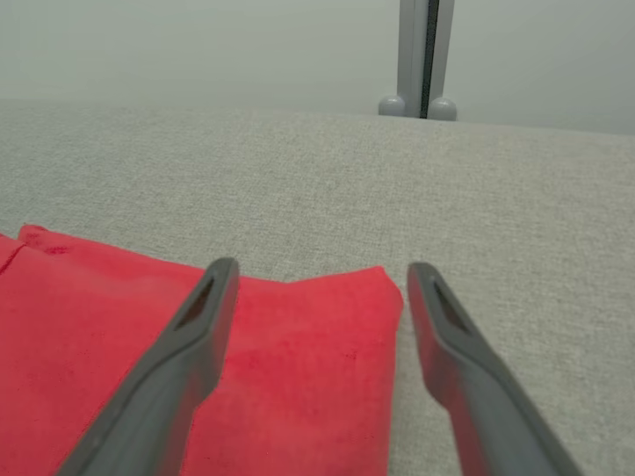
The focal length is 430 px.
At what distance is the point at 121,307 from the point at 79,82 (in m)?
0.762

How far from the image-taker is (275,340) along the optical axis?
15.0cm

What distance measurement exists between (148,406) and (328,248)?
16.1 centimetres

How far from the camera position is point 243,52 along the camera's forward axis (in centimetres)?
63.2

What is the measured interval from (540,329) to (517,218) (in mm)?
74

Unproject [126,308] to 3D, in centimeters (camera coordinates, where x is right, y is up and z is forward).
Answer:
(-7.4, -2.7, 16.5)

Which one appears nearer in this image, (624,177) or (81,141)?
(624,177)

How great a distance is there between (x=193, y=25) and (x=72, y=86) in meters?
0.309

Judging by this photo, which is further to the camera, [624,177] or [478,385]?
[624,177]

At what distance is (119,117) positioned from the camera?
0.388 metres

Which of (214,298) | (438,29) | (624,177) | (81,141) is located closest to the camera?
(214,298)

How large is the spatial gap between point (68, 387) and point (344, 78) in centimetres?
55.7

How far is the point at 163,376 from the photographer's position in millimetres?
73

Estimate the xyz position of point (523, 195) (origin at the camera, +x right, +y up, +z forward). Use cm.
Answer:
(12.1, 2.5, 24.6)

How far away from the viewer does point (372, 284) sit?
17.0 centimetres

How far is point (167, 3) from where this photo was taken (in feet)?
2.027

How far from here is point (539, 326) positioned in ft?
0.588

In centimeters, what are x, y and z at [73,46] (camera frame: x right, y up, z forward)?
(-40.9, 32.1, 72.2)

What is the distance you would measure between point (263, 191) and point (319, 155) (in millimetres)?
55

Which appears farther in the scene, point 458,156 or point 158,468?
point 458,156

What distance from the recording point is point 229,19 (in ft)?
1.989

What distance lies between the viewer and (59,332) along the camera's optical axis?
16.0cm

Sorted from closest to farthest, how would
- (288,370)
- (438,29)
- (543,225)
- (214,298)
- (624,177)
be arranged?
(214,298)
(288,370)
(543,225)
(624,177)
(438,29)
